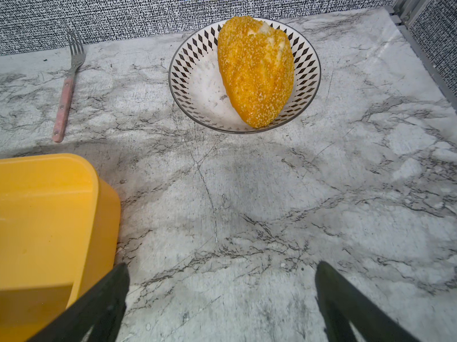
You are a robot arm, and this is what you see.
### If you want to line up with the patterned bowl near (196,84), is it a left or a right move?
left

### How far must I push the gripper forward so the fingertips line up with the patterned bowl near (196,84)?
0.260 m

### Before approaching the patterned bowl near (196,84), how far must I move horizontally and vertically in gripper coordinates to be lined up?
left: 0.044 m, up: 0.060 m

